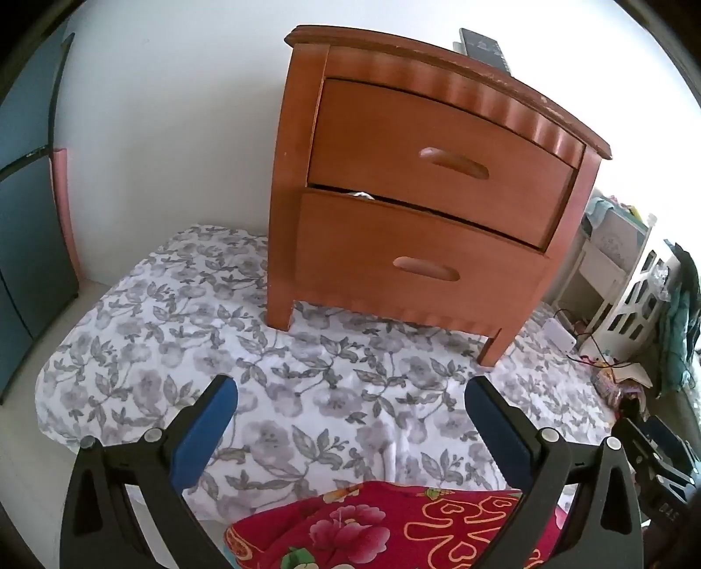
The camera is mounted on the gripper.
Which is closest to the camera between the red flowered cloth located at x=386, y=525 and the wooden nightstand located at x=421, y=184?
The red flowered cloth
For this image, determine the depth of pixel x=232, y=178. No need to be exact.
692mm
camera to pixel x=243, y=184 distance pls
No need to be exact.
701mm
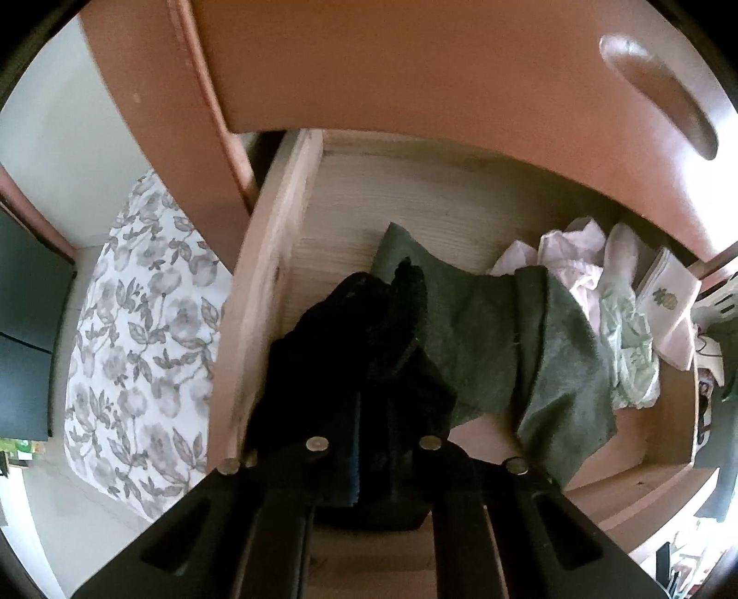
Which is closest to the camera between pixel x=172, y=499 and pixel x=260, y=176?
Pixel x=260, y=176
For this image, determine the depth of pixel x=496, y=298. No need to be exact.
167mm
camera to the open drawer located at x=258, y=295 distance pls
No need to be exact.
123mm
